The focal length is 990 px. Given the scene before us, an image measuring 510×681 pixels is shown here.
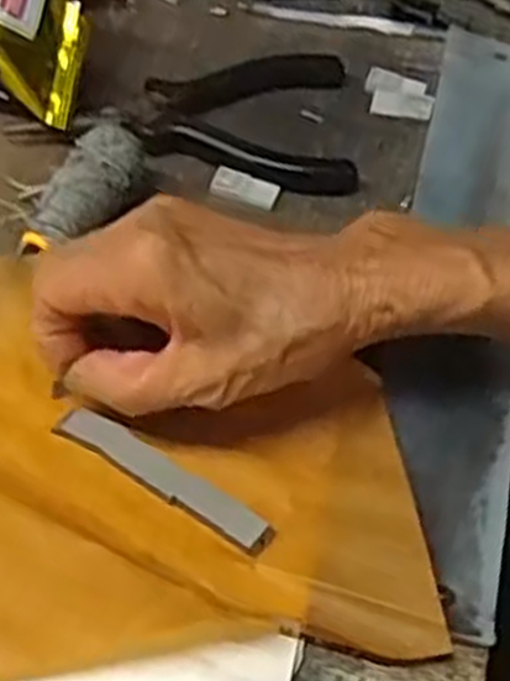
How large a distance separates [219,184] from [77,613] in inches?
8.89

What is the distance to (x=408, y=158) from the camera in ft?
1.579

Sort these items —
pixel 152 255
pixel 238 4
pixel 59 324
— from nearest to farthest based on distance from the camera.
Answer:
1. pixel 152 255
2. pixel 59 324
3. pixel 238 4

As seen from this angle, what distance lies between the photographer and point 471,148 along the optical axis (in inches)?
19.08

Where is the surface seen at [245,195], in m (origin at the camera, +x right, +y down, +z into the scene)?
(-0.005, -0.062, 0.454)

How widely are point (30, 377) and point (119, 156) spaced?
107mm

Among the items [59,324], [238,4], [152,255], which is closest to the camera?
[152,255]

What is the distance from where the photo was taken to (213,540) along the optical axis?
0.329 meters

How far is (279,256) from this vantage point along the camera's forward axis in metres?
0.323

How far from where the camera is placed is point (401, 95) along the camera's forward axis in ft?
1.666

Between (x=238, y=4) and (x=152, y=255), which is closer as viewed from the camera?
(x=152, y=255)

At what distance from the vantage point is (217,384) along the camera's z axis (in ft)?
1.051

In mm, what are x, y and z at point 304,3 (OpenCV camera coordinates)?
(26, -175, 567)

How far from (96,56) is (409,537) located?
322 millimetres

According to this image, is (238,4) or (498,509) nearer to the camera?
(498,509)

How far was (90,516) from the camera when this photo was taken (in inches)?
13.15

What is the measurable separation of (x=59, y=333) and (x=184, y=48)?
25.0 centimetres

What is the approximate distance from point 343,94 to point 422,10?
0.091m

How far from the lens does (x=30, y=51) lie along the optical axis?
45.0cm

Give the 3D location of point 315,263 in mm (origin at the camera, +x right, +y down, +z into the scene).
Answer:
(19, -23, 323)

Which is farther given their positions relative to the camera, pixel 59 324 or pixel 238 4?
pixel 238 4

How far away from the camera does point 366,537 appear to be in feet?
1.070
